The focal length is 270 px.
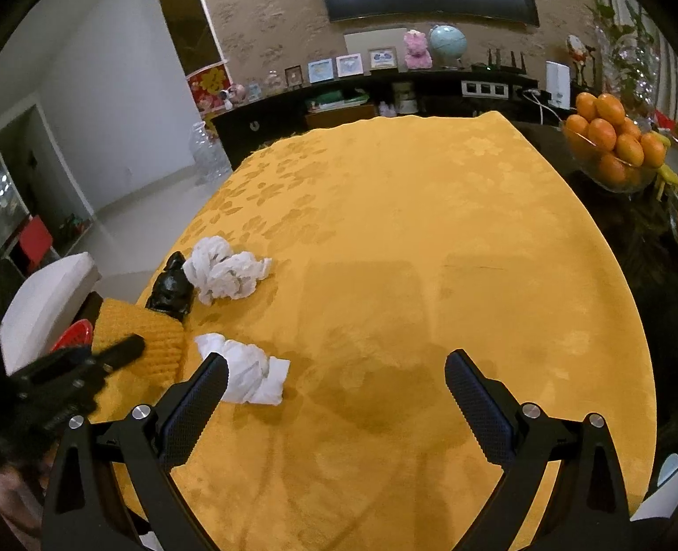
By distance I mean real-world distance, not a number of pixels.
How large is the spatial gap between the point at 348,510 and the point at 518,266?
0.699 feet

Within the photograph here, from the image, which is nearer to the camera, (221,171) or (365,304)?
(365,304)

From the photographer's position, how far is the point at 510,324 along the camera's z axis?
15.9 centimetres

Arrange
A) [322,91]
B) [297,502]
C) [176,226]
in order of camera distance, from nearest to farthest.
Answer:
[297,502] < [322,91] < [176,226]

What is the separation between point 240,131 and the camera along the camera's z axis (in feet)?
4.137

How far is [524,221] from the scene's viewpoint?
222 mm

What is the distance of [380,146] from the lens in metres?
0.412

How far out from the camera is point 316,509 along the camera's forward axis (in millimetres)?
107

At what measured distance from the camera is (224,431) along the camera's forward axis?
0.487 ft

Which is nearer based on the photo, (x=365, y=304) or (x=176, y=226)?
(x=365, y=304)

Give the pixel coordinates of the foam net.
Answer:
(220, 271)

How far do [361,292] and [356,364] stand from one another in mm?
61

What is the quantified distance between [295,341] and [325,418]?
62 millimetres

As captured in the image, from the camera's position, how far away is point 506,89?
86.4cm

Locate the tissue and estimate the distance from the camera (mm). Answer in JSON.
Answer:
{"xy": [250, 370], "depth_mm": 158}

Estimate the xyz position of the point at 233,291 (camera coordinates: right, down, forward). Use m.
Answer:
(-0.089, 0.013, 0.218)

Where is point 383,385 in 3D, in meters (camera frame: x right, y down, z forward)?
(0.027, 0.067, 0.154)

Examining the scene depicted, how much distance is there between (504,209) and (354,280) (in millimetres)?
177

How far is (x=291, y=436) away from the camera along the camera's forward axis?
14.1 cm
